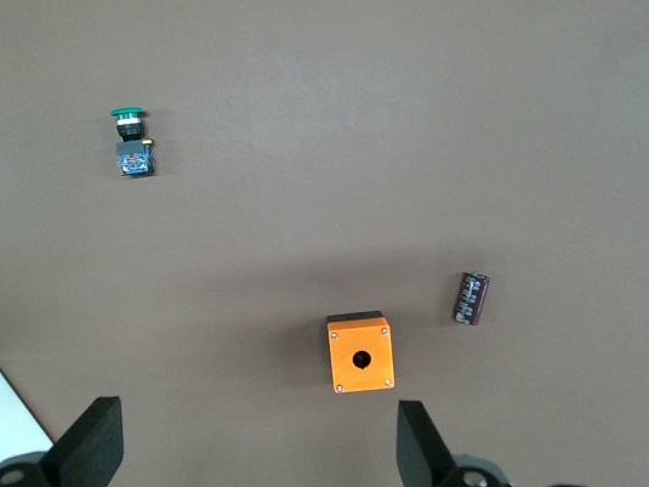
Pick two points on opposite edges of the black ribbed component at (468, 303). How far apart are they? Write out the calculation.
True size ≈ 6.3 cm
Edges: (464, 323), (477, 273)
Apparent size = sqrt((477 - 464)^2 + (323 - 273)^2) = 52 px
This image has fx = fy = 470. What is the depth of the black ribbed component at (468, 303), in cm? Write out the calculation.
Depth = focal length * true size / apparent size = 470 * 6.3 / 52 = 56.9 cm
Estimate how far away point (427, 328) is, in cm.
60.7
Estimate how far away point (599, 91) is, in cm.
56.0
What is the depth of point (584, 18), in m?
0.549
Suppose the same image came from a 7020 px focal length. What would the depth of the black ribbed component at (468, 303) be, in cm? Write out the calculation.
Depth = focal length * true size / apparent size = 7020 * 6.3 / 52 = 850.5 cm
